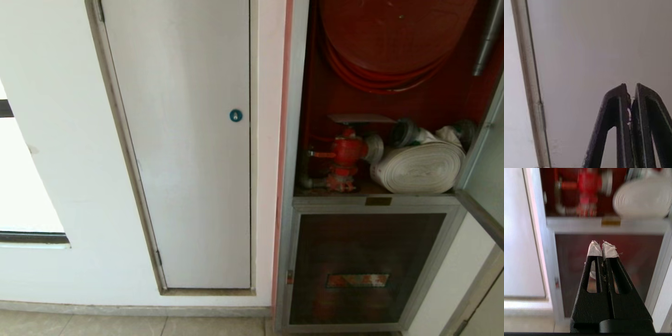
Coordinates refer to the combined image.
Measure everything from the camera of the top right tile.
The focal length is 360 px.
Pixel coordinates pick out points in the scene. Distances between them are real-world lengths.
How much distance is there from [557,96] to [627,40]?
29.2cm

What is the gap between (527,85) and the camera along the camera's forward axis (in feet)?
3.653

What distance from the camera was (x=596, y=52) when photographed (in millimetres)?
1062

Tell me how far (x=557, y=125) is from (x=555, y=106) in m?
0.083

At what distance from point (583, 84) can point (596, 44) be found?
14.4 centimetres

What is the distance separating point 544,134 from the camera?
4.104 feet

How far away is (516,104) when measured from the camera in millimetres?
1147

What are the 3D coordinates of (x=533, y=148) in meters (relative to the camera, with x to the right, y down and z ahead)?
(-0.189, 0.227, 1.252)

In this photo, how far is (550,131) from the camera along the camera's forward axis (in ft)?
4.069

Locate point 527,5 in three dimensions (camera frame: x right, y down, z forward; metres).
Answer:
(-0.161, -0.209, 0.996)

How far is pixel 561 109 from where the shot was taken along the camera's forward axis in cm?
118.4

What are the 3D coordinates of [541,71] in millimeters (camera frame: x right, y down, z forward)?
(-139, -35, 1109)

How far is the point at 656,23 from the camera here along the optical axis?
3.286ft

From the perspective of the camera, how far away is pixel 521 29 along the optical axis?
1029 mm

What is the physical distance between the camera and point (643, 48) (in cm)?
104.6
